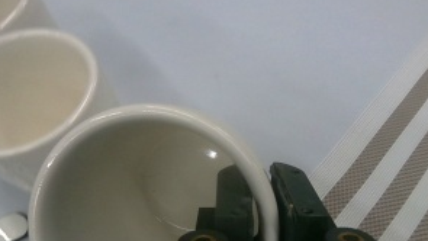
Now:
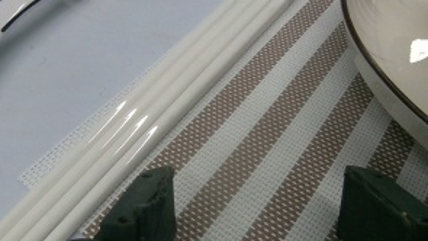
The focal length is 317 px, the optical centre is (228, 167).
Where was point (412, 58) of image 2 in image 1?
out of view
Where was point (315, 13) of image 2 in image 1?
out of view
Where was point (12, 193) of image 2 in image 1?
out of view
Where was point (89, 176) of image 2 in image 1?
out of view
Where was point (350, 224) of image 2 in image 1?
on the gripper
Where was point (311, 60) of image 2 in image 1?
out of view
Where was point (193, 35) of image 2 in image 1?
out of view
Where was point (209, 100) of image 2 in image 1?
out of view
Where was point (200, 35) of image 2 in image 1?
out of view
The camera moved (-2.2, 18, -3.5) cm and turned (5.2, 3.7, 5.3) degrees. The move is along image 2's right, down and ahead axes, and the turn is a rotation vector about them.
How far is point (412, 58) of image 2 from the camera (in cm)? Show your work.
Same point in image 1: out of view, so can't triangulate
Estimated depth ≈ 14.4 cm
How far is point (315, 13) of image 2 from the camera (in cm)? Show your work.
Same point in image 1: out of view, so can't triangulate
Estimated depth ≈ 16.7 cm
